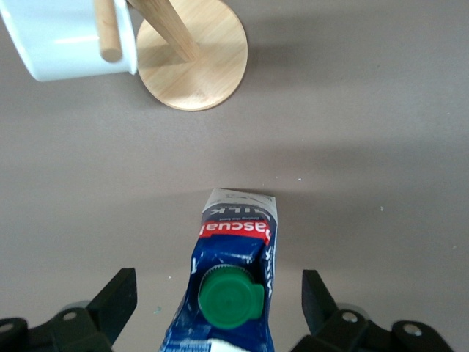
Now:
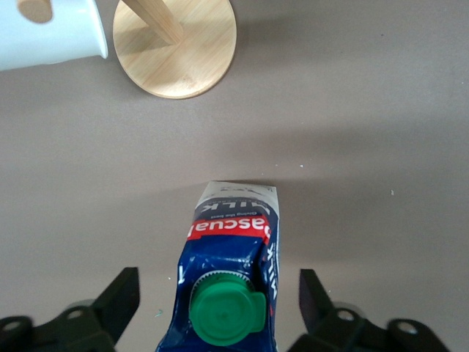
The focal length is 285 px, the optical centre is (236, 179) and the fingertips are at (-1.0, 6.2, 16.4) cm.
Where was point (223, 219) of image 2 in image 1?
[230, 222]
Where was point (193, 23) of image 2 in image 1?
[209, 44]
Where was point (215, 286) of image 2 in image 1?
[222, 277]
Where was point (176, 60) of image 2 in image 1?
[191, 76]
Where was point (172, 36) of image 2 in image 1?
[189, 54]
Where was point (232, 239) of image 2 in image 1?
[238, 239]
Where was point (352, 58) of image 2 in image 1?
[351, 84]
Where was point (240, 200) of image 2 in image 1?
[244, 206]
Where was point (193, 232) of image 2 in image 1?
[205, 230]
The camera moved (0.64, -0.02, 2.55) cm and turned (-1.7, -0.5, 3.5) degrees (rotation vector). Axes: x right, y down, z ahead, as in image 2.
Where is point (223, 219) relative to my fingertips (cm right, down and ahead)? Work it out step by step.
Same point in image 1: (230, 222)
Lens distortion: small
Without the rotation = (230, 222) rotated by (1.7, 0.5, -3.5) degrees = (235, 214)
Shift in x = 235 - 223 = 12 px
Pixels from centre = 235 - 236 = -1 px
Depth = (focal length * move right - pixels from centre * move ahead) / shift = (285 * 0.64 - (-1) * 2.55) / 12 = (182.4 - (-2.55)) / 12 = 184.95 / 12 = 15.4 cm
Right of the camera = (x - centre x) * depth / focal length = (223 - 236) * 15.4 / 285 = -0.7 cm
Down from the camera = (y - centre y) * depth / focal length = (219 - 179) * 15.4 / 285 = 2.2 cm
Offset = (right, down, depth) - fingertips = (-0.7, 2.2, 15.4) - (-1.0, 6.2, 16.4) = (0.3, -4.0, -1.0) cm
Between the fingers? no
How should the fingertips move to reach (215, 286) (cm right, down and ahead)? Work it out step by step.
Same point in image 1: (222, 277)
Lens distortion: small
Without the rotation = (222, 277) rotated by (1.7, 0.5, -3.5) degrees = (230, 268)
Shift in y = 268 - 286 = -18 px
Pixels from centre = 268 - 179 = 89 px
Depth = (focal length * move down - pixels from centre * move ahead) / shift = (285 * (-0.02) - 89 * 2.55) / (-18) = (-5.7 - 226.95) / (-18) = -232.65 / (-18) = 12.9 cm
Right of the camera = (x - centre x) * depth / focal length = (215 - 236) * 12.9 / 285 = -1.0 cm
Down from the camera = (y - centre y) * depth / focal length = (286 - 179) * 12.9 / 285 = 4.8 cm
Offset = (right, down, depth) - fingertips = (-1.0, 4.8, 12.9) - (-1.0, 6.2, 16.4) = (0.0, -1.4, -3.5) cm
Between the fingers? maybe
